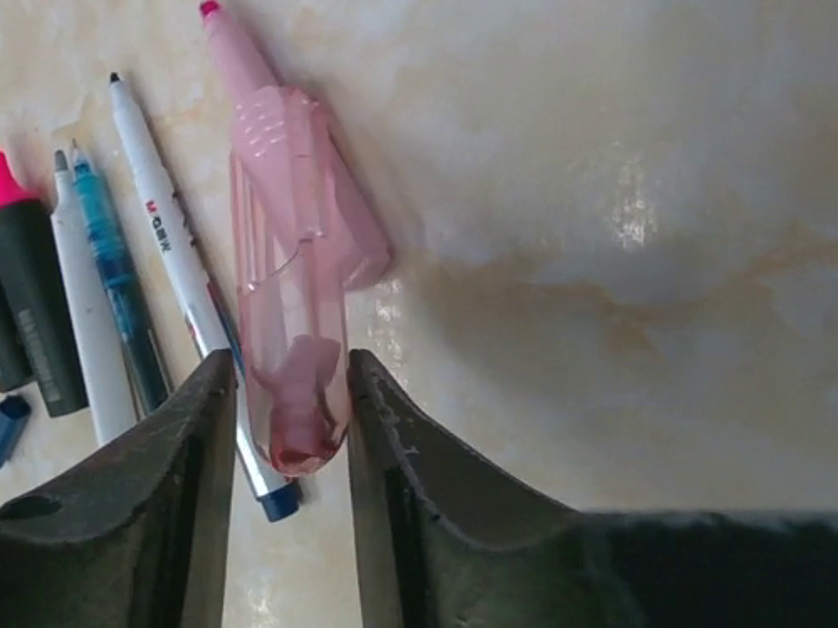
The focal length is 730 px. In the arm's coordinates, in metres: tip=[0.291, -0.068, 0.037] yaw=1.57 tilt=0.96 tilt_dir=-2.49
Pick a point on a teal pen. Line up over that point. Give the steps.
Teal pen: at (106, 240)
Going straight down, the gripper lands at: (370, 338)
Offset right in the image ≈ -0.095 m
Offset up in the image ≈ 0.015 m
Image right, in the arm's axes = (cos(yaw), sin(yaw)) = (cos(1.57), sin(1.57)) = (0.001, 1.000)
Image up, in the arm's axes = (-sin(yaw), cos(yaw)) = (-1.000, 0.001)
Move = offset right × image right + offset up × image up = -0.095 × (0.001, 1.000) + 0.015 × (-1.000, 0.001) = (-0.015, -0.095) m
Goal = tip + move = (0.291, -0.068) + (-0.015, -0.095) = (0.276, -0.163) m
Length of the move = √((-0.015)² + (-0.095)²) = 0.096 m
Lined up before the move (within 0.02 m)? 0.096 ≥ 0.02, so no
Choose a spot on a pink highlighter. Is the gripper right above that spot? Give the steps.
Pink highlighter: at (314, 254)
Going straight down, the gripper lands at: (370, 338)
Offset right in the image ≈ 0.004 m
Offset up in the image ≈ 0.023 m
Image right, in the arm's axes = (cos(yaw), sin(yaw)) = (cos(1.57), sin(1.57)) = (0.001, 1.000)
Image up, in the arm's axes = (-sin(yaw), cos(yaw)) = (-1.000, 0.001)
Move = offset right × image right + offset up × image up = 0.004 × (0.001, 1.000) + 0.023 × (-1.000, 0.001) = (-0.023, 0.004) m
Goal = tip + move = (0.291, -0.068) + (-0.023, 0.004) = (0.268, -0.064) m
Length of the move = √((-0.023)² + 0.004²) = 0.023 m
Lined up (within 0.02 m)? 0.023 ≥ 0.02, so no
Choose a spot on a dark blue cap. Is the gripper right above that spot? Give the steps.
Dark blue cap: at (12, 410)
Going straight down, the gripper lands at: (370, 338)
Offset right in the image ≈ -0.165 m
Offset up in the image ≈ -0.057 m
Image right, in the arm's axes = (cos(yaw), sin(yaw)) = (cos(1.57), sin(1.57)) = (0.001, 1.000)
Image up, in the arm's axes = (-sin(yaw), cos(yaw)) = (-1.000, 0.001)
Move = offset right × image right + offset up × image up = -0.165 × (0.001, 1.000) + (-0.057) × (-1.000, 0.001) = (0.057, -0.165) m
Goal = tip + move = (0.291, -0.068) + (0.057, -0.165) = (0.348, -0.233) m
Length of the move = √(0.057² + (-0.165)²) = 0.175 m
Lined up (within 0.02 m)? 0.175 ≥ 0.02, so no
